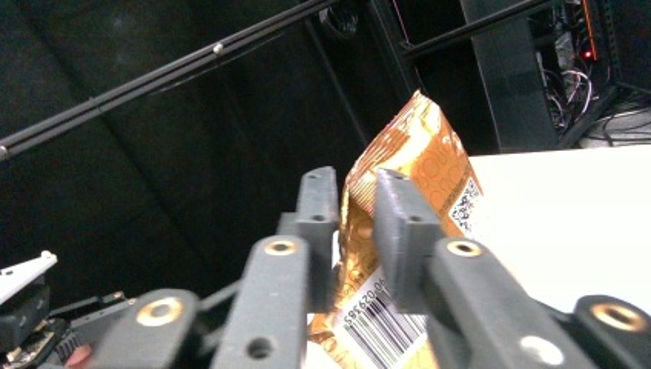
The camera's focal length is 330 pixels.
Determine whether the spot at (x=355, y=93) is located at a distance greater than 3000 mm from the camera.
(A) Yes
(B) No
(B)
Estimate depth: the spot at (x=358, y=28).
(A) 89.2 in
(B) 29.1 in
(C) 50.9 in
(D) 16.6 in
(C)
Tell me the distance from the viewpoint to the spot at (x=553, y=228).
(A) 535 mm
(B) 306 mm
(B)
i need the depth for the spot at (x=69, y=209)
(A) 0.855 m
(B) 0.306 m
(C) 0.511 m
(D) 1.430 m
(A)
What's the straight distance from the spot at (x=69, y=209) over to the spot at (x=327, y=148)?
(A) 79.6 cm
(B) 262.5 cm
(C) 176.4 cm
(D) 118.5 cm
(A)
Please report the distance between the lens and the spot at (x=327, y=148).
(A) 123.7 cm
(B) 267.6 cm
(A)
